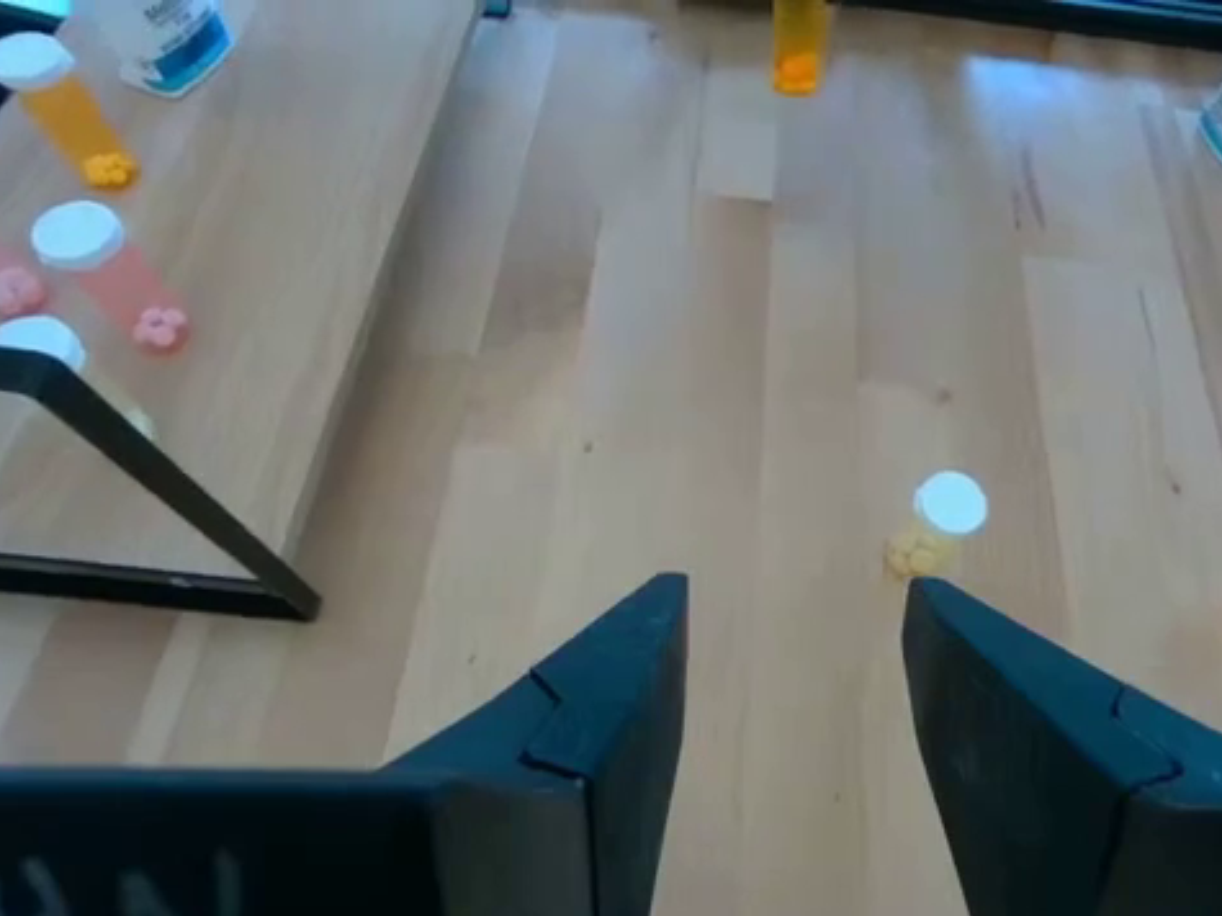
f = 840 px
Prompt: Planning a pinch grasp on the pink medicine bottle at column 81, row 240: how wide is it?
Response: 25 mm

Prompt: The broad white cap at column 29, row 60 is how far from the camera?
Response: 325 mm

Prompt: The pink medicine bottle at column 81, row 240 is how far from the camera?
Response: 288 mm

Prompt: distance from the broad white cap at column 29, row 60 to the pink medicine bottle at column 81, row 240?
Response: 103 mm

